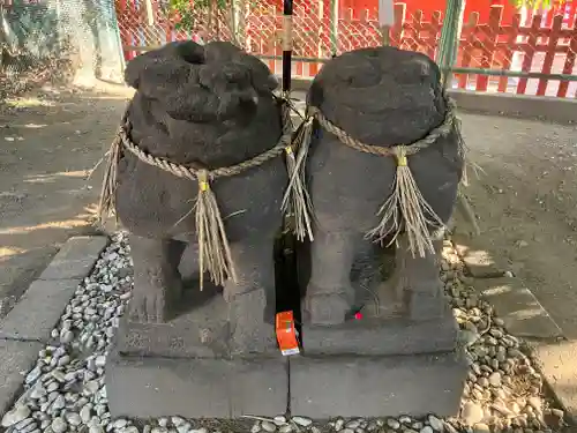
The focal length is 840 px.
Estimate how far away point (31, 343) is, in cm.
242.3
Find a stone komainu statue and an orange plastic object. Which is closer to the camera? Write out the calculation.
Stone komainu statue: pixel (205, 155), depth ≈ 177.3 cm
Orange plastic object: pixel (286, 334), depth ≈ 207.7 cm
Comparison: 177.3 < 207.7
Closer to the camera: stone komainu statue
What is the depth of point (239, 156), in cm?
180.8
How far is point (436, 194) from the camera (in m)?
1.91
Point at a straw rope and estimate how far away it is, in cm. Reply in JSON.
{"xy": [204, 198], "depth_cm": 181.0}
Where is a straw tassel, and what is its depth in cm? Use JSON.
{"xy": [298, 183], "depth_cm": 189.2}
